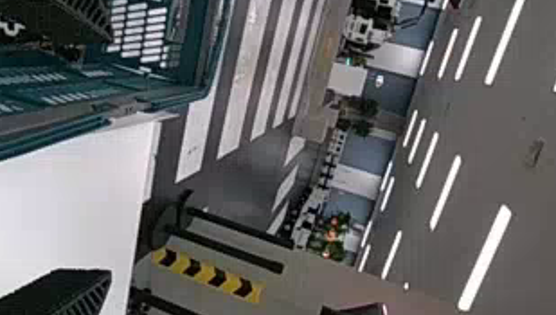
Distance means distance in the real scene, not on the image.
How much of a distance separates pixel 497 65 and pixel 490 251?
299.6 centimetres

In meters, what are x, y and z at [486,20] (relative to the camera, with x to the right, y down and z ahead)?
(3.746, -2.468, 7.160)

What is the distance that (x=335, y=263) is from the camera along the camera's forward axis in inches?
125.62

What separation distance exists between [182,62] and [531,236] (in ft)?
12.20

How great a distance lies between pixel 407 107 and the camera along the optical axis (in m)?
14.53

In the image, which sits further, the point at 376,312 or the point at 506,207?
the point at 506,207

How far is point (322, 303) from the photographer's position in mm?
2638

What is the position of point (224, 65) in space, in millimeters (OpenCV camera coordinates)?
(-409, -691, 2917)

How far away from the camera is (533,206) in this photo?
347.7 cm

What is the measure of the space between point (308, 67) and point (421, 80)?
8.52 metres

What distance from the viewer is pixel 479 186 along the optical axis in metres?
4.93

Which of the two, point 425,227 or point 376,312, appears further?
point 425,227

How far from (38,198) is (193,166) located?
251.4 centimetres

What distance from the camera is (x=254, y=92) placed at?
12.747 feet

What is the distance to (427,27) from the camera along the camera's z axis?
13.83 meters

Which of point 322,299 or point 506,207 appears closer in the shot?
point 322,299

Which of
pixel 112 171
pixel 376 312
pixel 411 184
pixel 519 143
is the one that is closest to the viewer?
pixel 112 171

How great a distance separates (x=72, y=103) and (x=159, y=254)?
259.2cm

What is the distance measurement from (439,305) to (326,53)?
5.07 m

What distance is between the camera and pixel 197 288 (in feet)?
8.72

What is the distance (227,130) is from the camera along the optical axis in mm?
3433

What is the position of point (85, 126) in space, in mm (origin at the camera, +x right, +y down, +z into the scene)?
(-135, -22, 267)

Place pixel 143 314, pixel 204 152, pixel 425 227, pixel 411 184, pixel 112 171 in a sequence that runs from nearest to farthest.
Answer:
pixel 112 171
pixel 143 314
pixel 204 152
pixel 425 227
pixel 411 184
